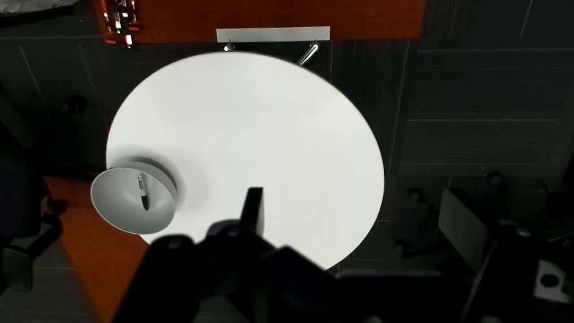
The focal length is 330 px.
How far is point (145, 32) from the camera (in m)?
1.19
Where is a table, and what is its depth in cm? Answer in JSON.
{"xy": [251, 130], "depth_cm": 65.4}
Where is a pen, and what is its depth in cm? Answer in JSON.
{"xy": [143, 193], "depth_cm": 73.5}
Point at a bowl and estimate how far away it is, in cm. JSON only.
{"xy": [119, 199], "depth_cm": 74.2}
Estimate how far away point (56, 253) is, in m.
1.81
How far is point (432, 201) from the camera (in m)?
1.64
